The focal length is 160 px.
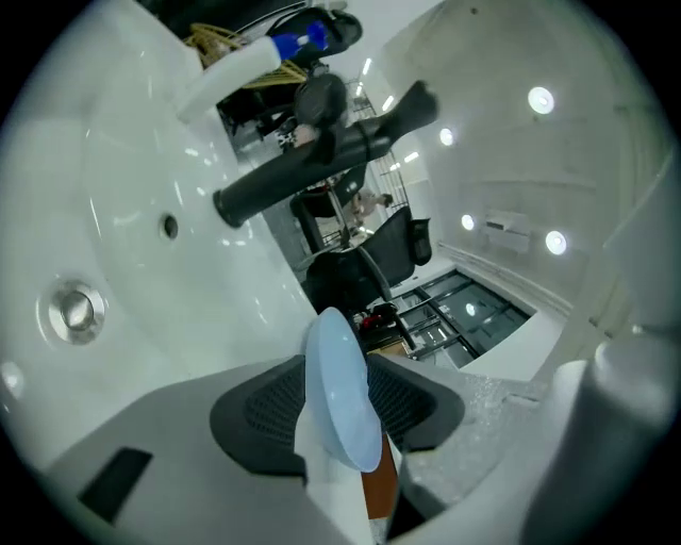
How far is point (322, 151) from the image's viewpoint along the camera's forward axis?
114 mm

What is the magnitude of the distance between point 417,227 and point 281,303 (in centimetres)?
91.9

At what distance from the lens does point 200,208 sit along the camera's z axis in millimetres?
105

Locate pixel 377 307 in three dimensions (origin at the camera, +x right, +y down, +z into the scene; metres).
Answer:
(1.168, 1.009, 4.711)

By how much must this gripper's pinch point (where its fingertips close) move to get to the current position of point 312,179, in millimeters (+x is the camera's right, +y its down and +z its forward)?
(-32, -139, 22)

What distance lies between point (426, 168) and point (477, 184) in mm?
1982

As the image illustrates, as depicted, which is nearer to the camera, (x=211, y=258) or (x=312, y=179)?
(x=211, y=258)

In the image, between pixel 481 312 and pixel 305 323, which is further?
pixel 481 312

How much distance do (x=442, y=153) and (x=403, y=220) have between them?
5.621 meters

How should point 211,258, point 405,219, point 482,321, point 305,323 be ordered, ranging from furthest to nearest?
point 482,321
point 405,219
point 305,323
point 211,258

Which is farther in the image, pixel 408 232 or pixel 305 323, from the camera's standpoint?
pixel 408 232

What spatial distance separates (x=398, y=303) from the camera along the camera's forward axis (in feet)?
16.488

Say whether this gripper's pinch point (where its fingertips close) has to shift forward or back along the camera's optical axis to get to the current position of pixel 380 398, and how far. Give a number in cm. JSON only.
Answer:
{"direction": "back", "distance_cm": 2.2}

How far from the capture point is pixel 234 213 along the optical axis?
0.424ft

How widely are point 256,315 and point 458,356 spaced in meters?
4.325

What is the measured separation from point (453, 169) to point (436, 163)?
2.236ft

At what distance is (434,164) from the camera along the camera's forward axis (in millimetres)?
4387

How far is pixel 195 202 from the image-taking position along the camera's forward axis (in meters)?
0.100

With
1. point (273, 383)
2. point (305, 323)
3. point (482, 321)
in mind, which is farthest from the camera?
point (482, 321)

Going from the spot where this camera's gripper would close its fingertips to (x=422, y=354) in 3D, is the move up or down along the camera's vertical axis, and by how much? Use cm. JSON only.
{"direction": "down", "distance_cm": 186.6}

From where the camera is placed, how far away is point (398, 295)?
206.48 inches

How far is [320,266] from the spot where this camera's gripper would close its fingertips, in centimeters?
57.5

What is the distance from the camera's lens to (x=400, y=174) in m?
4.881

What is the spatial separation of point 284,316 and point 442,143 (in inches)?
252.86

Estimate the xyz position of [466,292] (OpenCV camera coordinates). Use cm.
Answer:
(404.7, 58.4, 427.0)

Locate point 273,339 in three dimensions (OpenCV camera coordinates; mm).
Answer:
(-64, 65, 148)

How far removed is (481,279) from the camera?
4055 millimetres
